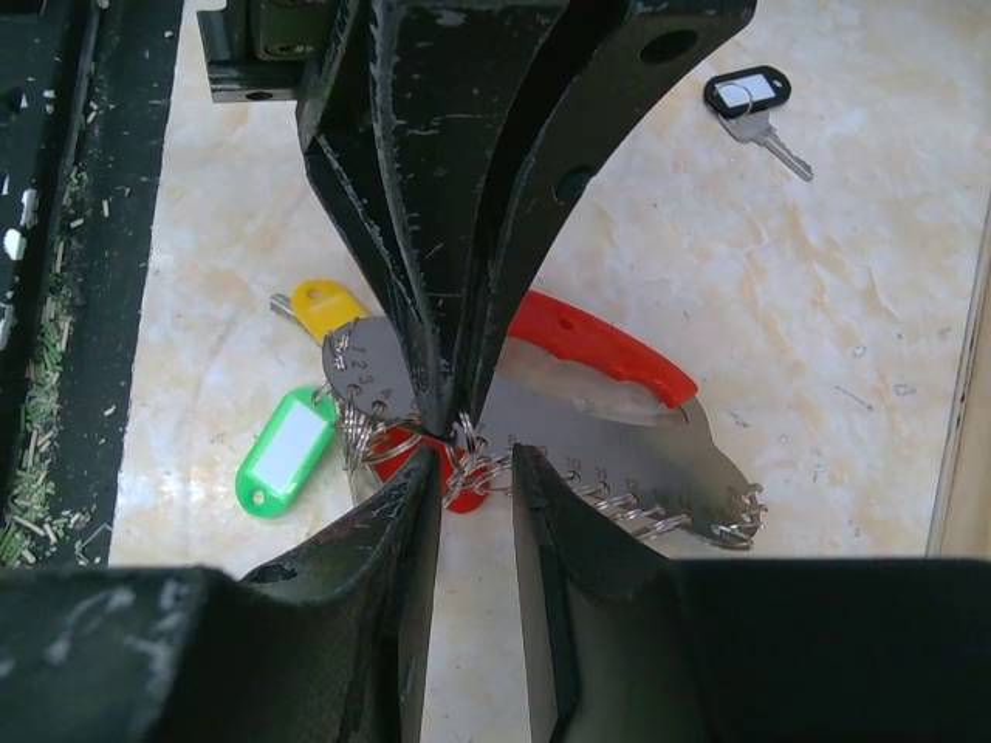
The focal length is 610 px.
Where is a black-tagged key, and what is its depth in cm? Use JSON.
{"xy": [754, 89], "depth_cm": 28.4}
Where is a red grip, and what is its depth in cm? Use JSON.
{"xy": [548, 324], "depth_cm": 22.9}
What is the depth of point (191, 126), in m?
0.240
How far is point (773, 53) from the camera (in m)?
0.297
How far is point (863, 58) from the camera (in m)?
0.306
